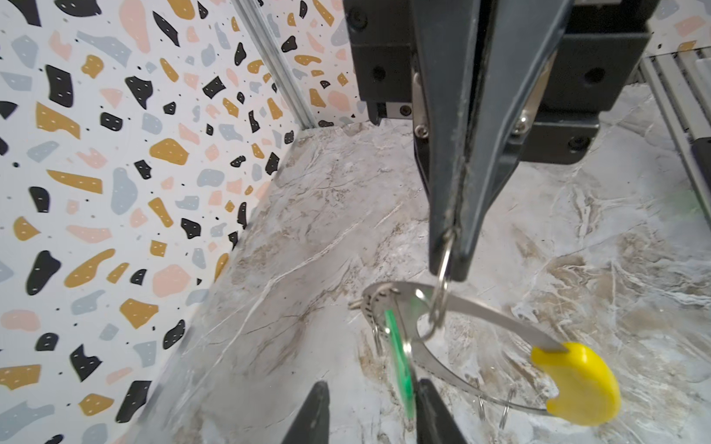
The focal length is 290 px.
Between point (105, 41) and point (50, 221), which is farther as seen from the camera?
point (105, 41)

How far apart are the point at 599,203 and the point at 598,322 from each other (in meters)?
0.167

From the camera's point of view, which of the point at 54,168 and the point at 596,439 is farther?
the point at 54,168

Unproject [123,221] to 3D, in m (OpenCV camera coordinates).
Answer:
(-0.352, 0.000, 0.464)

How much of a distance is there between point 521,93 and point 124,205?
0.556 meters

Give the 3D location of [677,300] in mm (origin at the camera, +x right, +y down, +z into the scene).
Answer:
(349, 79, 294)

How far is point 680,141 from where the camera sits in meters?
0.399

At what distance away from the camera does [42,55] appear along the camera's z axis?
39.1 centimetres

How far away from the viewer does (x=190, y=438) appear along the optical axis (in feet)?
1.316

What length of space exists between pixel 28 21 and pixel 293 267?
436 millimetres

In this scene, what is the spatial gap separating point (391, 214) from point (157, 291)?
16.23 inches

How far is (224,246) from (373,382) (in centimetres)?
41.7

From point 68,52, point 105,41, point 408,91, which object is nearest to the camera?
point 408,91

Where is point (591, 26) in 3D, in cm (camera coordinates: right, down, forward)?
(8.1, -6.2, 9.8)

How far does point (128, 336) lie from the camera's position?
1.531ft

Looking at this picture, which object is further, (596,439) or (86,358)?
(86,358)

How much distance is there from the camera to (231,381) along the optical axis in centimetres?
43.0

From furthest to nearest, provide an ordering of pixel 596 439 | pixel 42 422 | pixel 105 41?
pixel 105 41
pixel 42 422
pixel 596 439

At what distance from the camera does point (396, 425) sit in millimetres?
321

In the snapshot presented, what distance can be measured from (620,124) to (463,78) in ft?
1.818

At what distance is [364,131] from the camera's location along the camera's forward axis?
688 mm

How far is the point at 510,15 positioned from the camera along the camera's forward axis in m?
0.078

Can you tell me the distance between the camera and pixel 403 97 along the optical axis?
0.134 m
